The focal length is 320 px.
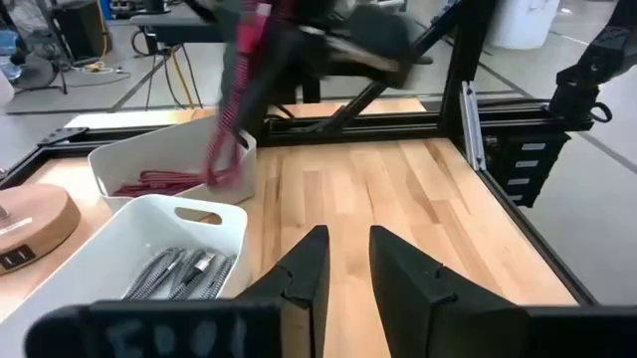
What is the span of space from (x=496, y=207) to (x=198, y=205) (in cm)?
38.8

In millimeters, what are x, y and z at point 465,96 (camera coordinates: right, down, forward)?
(241, -143, 538)

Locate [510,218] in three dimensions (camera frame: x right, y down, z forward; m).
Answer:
(0.252, 0.049, 0.429)

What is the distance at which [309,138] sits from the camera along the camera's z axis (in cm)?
58.5

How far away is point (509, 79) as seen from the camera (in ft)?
9.751

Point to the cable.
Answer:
(234, 99)

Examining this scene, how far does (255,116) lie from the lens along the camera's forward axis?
0.213 meters

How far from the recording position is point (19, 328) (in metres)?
0.245

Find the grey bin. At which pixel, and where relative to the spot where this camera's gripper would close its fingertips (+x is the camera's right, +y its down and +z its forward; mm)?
(120, 160), offset (-296, -50, 347)

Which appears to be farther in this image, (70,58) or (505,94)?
(70,58)

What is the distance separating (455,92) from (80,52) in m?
4.305

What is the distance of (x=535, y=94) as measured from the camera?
269.2 centimetres

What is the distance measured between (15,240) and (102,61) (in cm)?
417.8

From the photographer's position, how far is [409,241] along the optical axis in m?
0.399

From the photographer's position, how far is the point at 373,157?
0.552 m

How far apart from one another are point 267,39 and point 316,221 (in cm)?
27.3

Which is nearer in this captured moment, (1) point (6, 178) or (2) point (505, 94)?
(1) point (6, 178)

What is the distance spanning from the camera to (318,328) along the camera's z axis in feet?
0.227

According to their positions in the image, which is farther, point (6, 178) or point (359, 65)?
point (6, 178)
